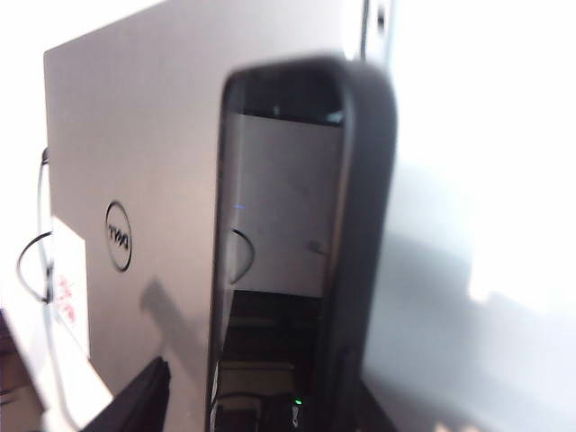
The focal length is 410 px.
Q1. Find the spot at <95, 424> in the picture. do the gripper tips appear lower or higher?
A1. higher

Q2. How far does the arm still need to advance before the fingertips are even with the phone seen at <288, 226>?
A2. approximately 4.4 centimeters

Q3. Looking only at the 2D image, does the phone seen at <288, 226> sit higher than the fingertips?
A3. yes

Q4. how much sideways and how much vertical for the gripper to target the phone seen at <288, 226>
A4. 0.7 centimeters to the right / 1.2 centimeters up

